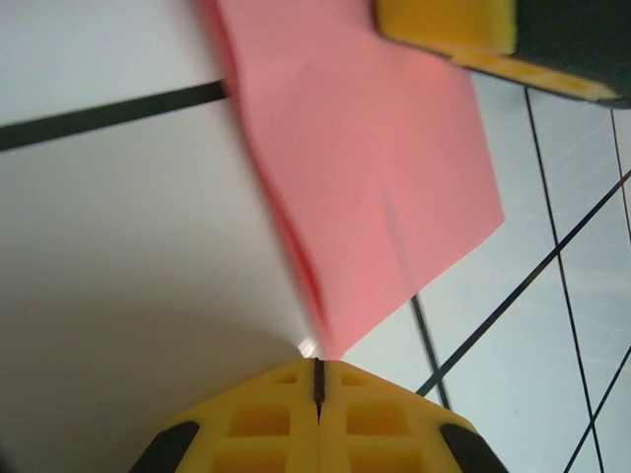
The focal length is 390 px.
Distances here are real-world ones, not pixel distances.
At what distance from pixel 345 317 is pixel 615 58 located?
0.274 feet

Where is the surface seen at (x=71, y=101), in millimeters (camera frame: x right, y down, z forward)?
(-42, -24, 67)

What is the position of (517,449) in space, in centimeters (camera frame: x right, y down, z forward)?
(8.3, 8.6, 15.8)

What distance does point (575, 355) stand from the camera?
0.634 feet

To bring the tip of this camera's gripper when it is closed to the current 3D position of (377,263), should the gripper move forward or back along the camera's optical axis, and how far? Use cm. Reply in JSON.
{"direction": "forward", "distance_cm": 1.7}

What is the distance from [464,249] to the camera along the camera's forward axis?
137 millimetres

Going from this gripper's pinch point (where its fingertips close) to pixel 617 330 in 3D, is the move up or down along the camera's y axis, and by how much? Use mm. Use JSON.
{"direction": "down", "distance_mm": 20}

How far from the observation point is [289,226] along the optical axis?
0.307ft

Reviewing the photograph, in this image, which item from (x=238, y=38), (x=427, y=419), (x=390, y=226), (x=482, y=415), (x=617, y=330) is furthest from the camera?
(x=617, y=330)

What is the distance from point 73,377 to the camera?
0.067m

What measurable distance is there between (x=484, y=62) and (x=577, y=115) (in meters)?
0.128

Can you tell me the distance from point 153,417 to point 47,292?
0.101 feet

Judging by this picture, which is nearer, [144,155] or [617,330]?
[144,155]

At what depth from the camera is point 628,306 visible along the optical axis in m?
0.242

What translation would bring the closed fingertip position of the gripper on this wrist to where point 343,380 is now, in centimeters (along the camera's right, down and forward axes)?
(0.5, -0.5, -1.3)

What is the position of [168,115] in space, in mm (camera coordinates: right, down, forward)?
(-29, -24, 77)

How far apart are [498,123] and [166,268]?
0.444ft

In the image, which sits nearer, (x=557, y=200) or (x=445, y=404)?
(x=445, y=404)

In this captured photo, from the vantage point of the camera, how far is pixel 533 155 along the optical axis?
0.553ft

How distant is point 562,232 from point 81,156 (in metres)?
0.198

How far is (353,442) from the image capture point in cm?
5.9

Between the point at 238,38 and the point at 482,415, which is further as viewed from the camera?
the point at 482,415

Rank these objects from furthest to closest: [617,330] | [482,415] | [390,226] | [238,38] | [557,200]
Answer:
[617,330] → [557,200] → [482,415] → [390,226] → [238,38]

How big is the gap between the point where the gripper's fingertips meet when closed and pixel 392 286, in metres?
0.037

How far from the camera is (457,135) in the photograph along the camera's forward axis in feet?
0.443

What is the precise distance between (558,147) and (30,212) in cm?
20.6

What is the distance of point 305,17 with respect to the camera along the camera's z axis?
9.7 cm
